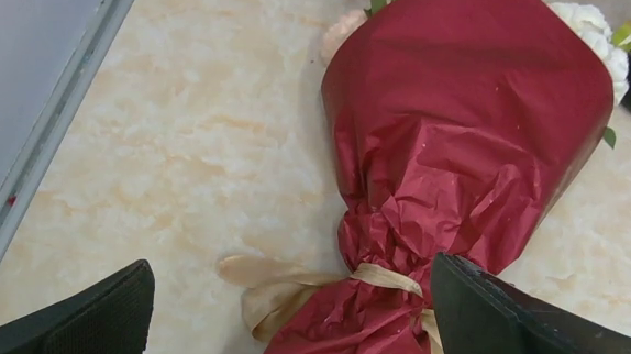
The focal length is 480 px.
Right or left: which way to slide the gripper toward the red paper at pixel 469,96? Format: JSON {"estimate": "right"}
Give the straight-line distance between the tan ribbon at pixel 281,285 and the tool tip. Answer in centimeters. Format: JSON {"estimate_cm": 24}
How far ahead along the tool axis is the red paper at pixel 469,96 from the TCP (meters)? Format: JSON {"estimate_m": 0.21}
